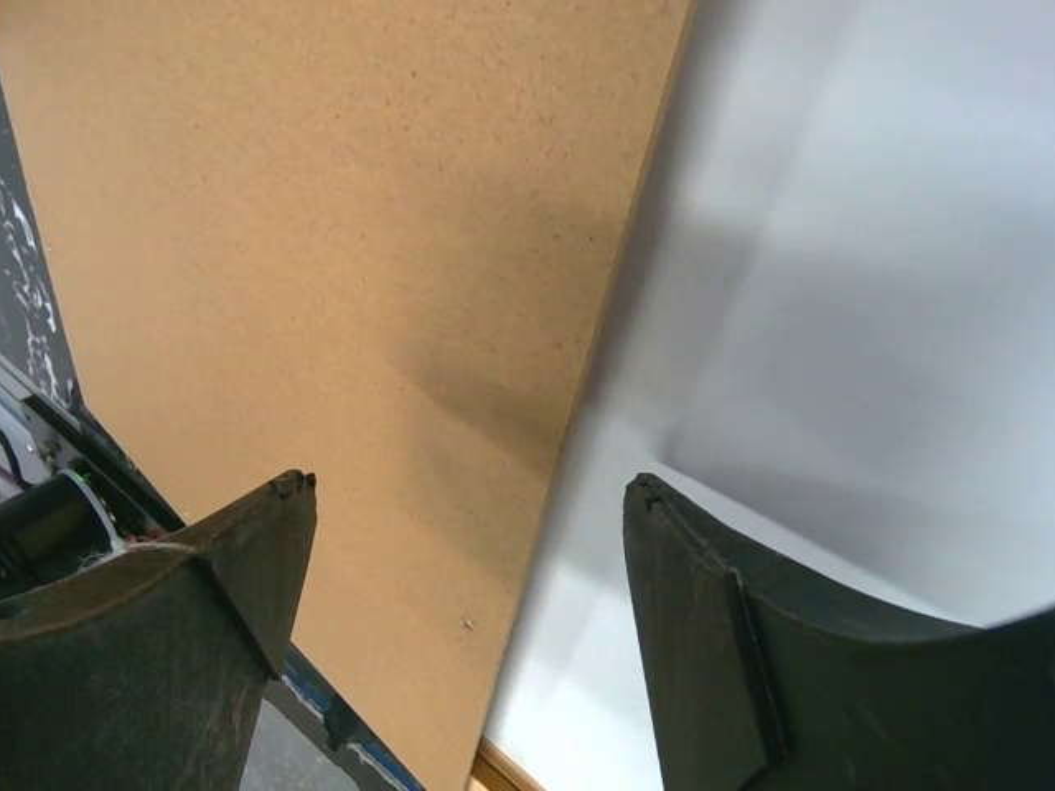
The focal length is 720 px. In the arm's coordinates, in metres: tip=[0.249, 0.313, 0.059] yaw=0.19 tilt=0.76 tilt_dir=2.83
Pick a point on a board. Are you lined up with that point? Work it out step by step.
Board: pixel (337, 173)
Where the gripper would land if lowered straight down: (540, 432)
Gap right in the picture ≈ -0.063 m
Gap up in the picture ≈ 0.051 m
Picture right, in the arm's axes = (cos(yaw), sin(yaw)) = (cos(0.19), sin(0.19)) = (0.982, 0.189)
Picture up, in the arm's axes = (-sin(yaw), cos(yaw)) = (-0.189, 0.982)
Move = gap right × picture right + gap up × picture up = -0.063 × (0.982, 0.189) + 0.051 × (-0.189, 0.982) = (-0.072, 0.038) m
New position = tip + move = (0.249, 0.313) + (-0.072, 0.038) = (0.177, 0.351) m
Length of the move = √((-0.072)² + 0.038²) = 0.081 m
Lined up (within 0.02 m)? 0.081 ≥ 0.02, so no
